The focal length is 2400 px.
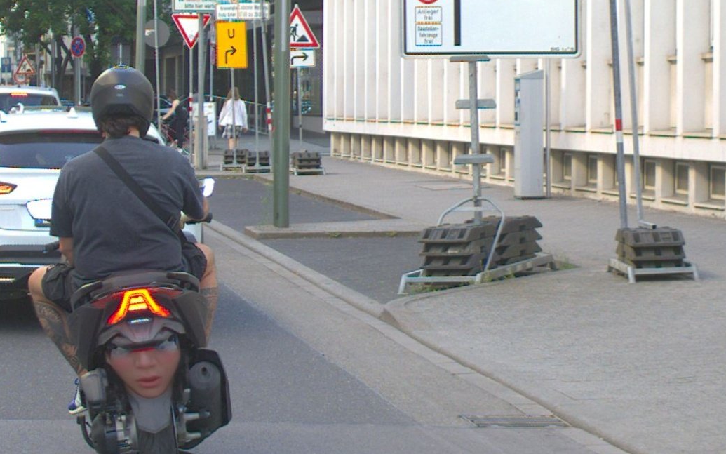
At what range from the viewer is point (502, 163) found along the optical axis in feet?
125

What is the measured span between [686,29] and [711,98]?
153cm

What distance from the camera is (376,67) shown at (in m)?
49.5

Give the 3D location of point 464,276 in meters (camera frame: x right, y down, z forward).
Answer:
(0.83, 0.40, 19.67)

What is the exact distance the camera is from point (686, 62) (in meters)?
27.7

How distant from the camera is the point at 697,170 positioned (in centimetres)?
2782

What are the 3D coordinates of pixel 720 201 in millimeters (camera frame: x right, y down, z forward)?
(3927, -282, 26493)

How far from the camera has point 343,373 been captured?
14.5 meters

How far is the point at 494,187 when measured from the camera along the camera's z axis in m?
34.6

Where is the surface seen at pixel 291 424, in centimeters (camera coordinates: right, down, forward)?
(-36, 98, 1209)

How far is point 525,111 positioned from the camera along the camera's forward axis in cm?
3542

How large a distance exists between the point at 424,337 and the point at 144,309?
7698mm

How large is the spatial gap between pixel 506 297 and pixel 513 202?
1256 centimetres

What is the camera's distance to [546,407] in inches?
513

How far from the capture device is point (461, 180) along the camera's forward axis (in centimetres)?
3707

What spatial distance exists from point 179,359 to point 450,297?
949 cm

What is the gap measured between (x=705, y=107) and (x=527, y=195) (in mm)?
6137
